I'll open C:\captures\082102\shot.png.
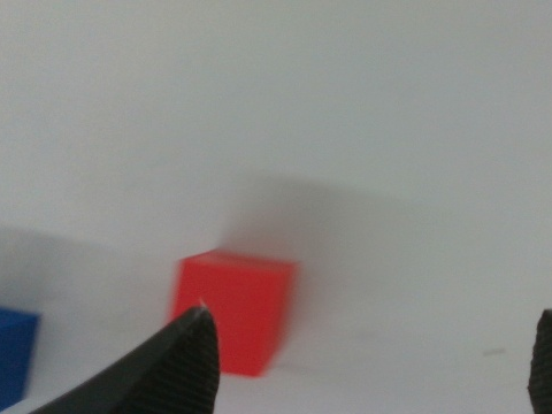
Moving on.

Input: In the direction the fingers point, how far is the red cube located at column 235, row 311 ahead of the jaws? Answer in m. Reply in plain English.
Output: The red cube located at column 235, row 311 lies ahead of the gripper tips, along the gripper axis, by 0.085 m.
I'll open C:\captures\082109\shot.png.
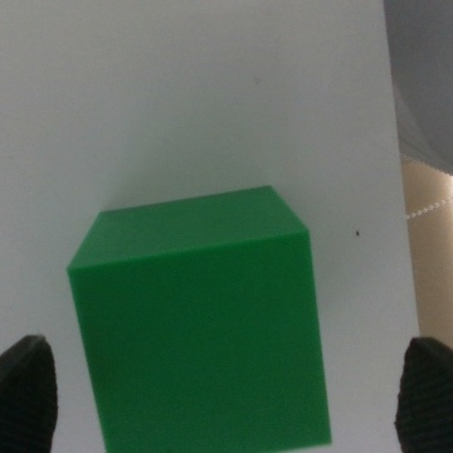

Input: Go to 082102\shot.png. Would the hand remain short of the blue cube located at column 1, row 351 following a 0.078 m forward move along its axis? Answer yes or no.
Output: Yes
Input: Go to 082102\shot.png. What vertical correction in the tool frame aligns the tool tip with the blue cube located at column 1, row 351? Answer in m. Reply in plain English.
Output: In the tool frame, the up-or-down offset from the tool line to the blue cube located at column 1, row 351 is 0.093 m down.
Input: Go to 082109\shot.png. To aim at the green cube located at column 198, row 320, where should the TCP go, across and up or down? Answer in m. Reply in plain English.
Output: The end effector points straight at the green cube located at column 198, row 320 after shifting 0.007 m left and 0.011 m up.
